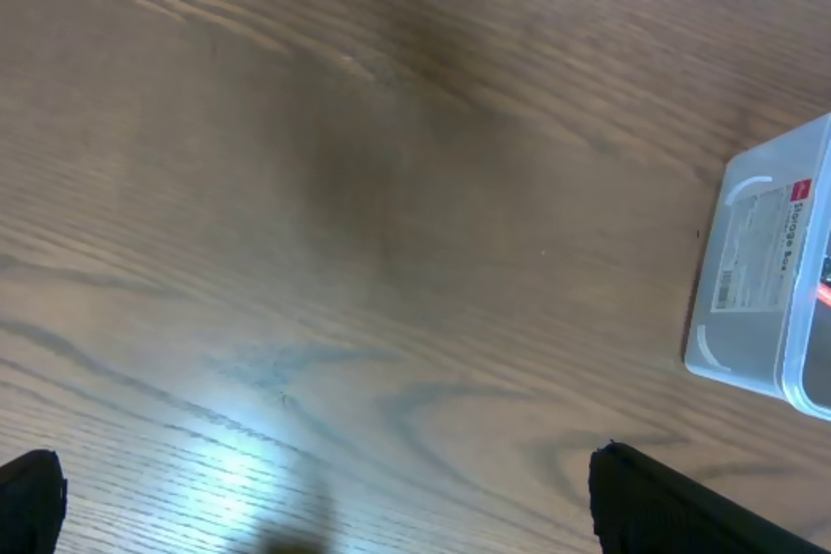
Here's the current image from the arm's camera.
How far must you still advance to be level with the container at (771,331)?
Close to 0.173 meters.
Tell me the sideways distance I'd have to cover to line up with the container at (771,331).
0.236 meters right or so.
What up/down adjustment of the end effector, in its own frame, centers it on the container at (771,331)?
Go 0.074 meters down.
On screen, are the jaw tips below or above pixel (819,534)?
In the image, the jaw tips are above pixel (819,534).
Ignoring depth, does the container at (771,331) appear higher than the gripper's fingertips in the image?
Yes.
